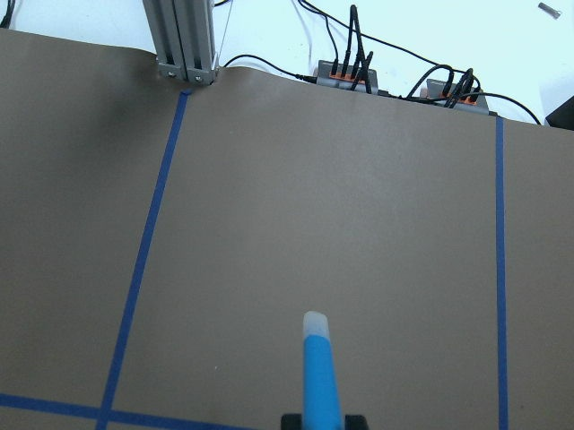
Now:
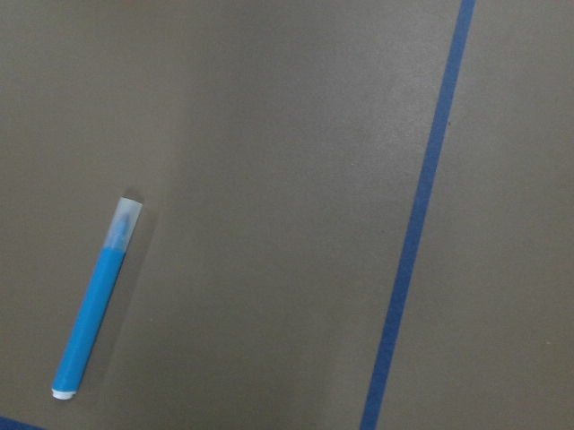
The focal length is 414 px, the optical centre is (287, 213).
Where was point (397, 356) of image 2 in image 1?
[508, 353]
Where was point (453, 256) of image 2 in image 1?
[525, 289]
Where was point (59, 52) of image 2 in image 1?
[265, 182]
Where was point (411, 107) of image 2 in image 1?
[482, 203]
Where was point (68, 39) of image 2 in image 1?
[269, 174]
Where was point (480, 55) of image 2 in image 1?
[513, 170]
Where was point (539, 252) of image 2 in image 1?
[569, 281]
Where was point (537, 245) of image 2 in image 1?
[568, 278]
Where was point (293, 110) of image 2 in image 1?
[417, 210]
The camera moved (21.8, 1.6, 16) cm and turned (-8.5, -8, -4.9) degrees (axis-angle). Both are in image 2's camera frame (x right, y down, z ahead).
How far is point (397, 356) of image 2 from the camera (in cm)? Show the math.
Same point in image 1: (508, 353)
Lens distortion: small
Corrected for the turn = (508, 353) rotated by (8.5, 8, 4.9) degrees = (566, 318)
Shift in x = 566 - 397 = 169 px
Pixels from centre = 566 - 287 = 279 px
Depth = (focal length · move right - pixels from centre · move ahead) / shift = (414 · 21.8 - 279 · 16) / 169 = (9025.2 - 4464) / 169 = 4561.2 / 169 = 27.0 cm
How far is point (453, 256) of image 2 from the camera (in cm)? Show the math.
Same point in image 1: (525, 289)
Lens distortion: small
Corrected for the turn = (525, 289) rotated by (8.5, 8, 4.9) degrees = (597, 255)
Shift in x = 597 - 453 = 144 px
Pixels from centre = 597 - 287 = 310 px
Depth = (focal length · move right - pixels from centre · move ahead) / shift = (414 · 21.8 - 310 · 16) / 144 = (9025.2 - 4960) / 144 = 4065.2 / 144 = 28.2 cm
